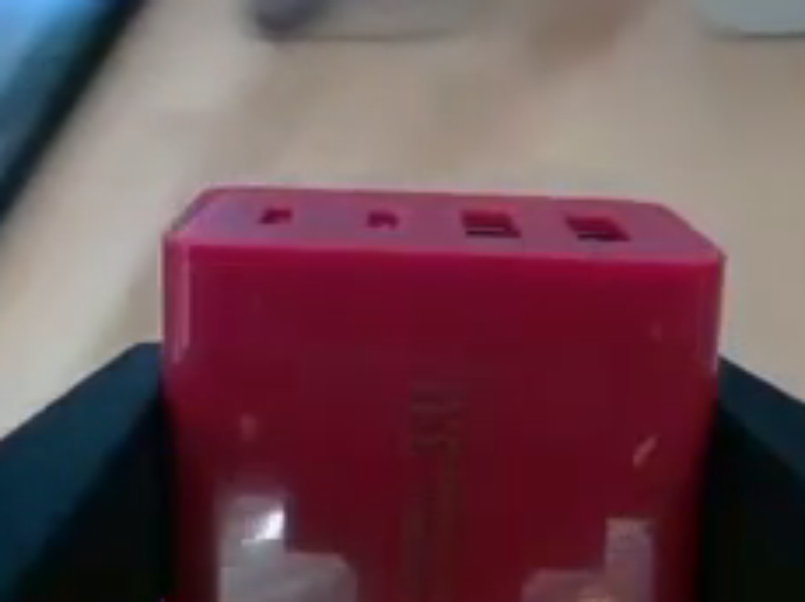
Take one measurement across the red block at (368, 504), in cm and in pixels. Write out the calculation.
Actual span ≈ 4.1 cm
Opposite edges: (180, 504), (694, 504)
Span in the image = 694 - 180 = 514 px
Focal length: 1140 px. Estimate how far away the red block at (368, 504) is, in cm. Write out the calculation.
Depth = focal length · actual span / span in the image = 1140 · 4.1 / 514 = 9.1 cm
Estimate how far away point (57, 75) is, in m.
0.616
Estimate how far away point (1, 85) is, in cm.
229.3
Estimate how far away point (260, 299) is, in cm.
9.1
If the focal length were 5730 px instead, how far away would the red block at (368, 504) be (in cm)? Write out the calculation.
Depth = focal length · actual span / span in the image = 5730 · 4.1 / 514 = 45.7 cm
